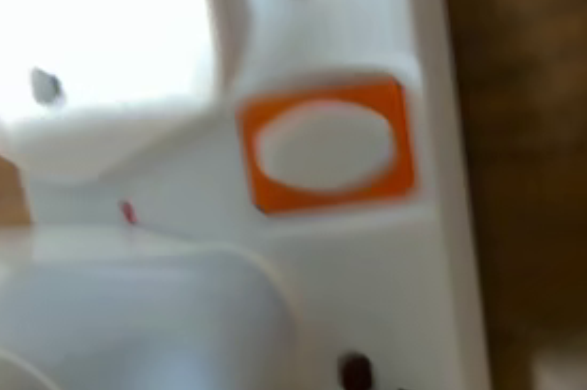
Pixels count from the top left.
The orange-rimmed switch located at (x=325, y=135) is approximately 2.2 cm in width.
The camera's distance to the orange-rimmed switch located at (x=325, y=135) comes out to 9.0 cm.
